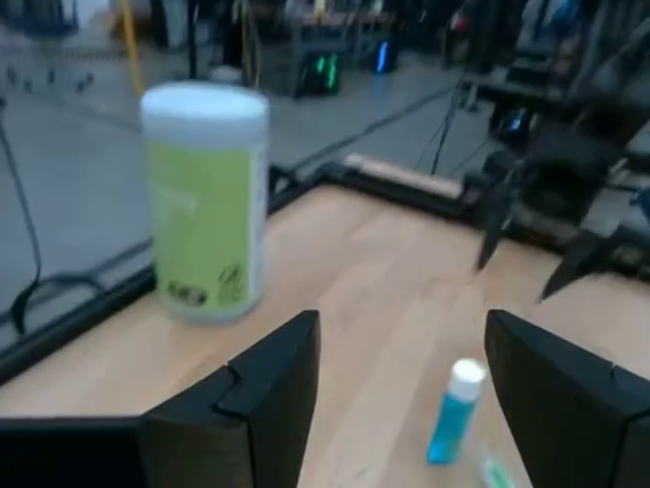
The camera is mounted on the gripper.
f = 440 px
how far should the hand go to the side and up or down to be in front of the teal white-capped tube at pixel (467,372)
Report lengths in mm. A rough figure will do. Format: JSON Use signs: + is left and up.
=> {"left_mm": -66, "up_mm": -136}
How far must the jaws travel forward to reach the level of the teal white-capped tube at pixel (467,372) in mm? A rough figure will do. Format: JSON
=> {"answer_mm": 170}
